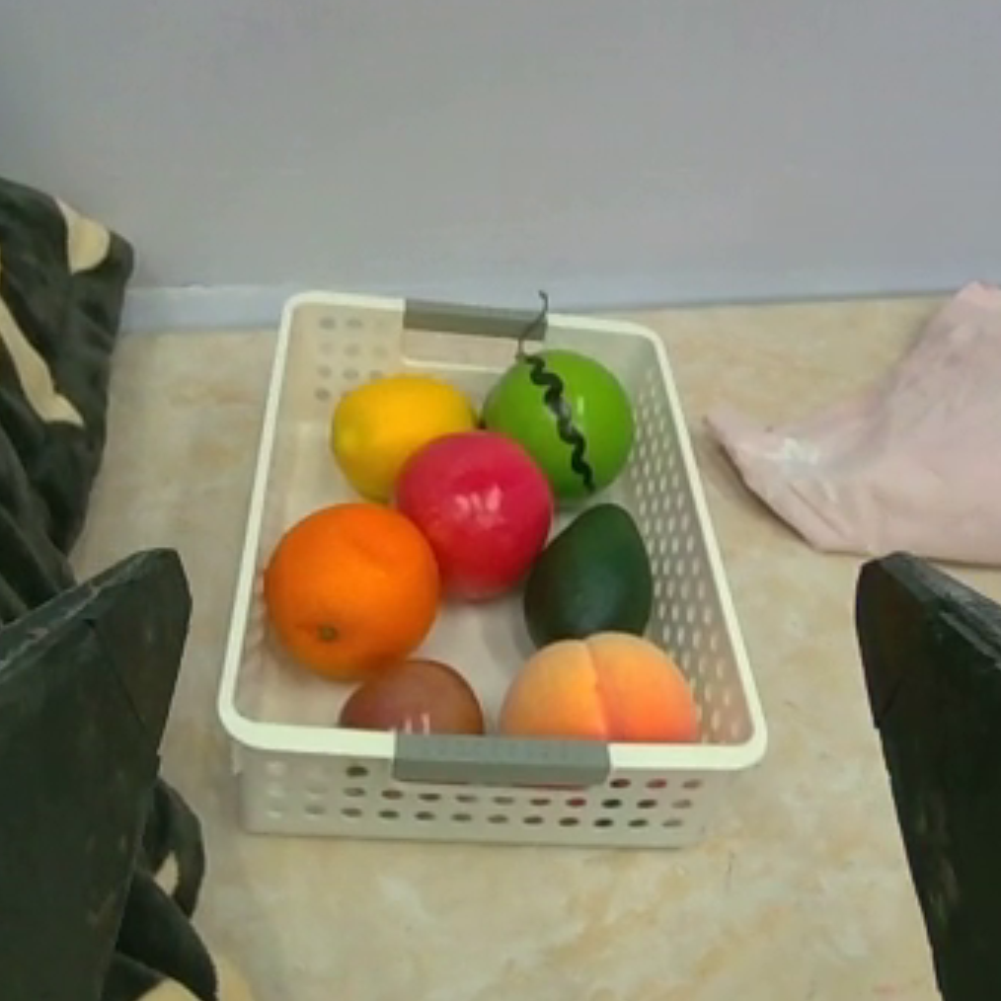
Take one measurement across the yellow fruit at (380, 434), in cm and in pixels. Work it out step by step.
Actual span ≈ 7.1 cm
Opposite edges: (341, 467), (443, 382)
Apparent span = sqrt((443 - 341)^2 + (467 - 382)^2) = 133 px
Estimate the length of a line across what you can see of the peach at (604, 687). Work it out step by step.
Actual span ≈ 7.3 cm
Opposite edges: (510, 687), (688, 687)
Apparent span = 688 - 510 = 178 px
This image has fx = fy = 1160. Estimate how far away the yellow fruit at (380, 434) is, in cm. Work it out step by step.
Depth = focal length * actual span / apparent span = 1160 * 7.1 / 133 = 61.9 cm
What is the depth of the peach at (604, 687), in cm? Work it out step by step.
Depth = focal length * actual span / apparent span = 1160 * 7.3 / 178 = 47.6 cm
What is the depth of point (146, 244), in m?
0.723
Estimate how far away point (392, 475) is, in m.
0.595
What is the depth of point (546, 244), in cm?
81.2
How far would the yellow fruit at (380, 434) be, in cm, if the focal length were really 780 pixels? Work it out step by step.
Depth = focal length * actual span / apparent span = 780 * 7.1 / 133 = 41.6 cm
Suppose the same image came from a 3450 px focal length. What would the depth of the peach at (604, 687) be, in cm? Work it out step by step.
Depth = focal length * actual span / apparent span = 3450 * 7.3 / 178 = 141.5 cm
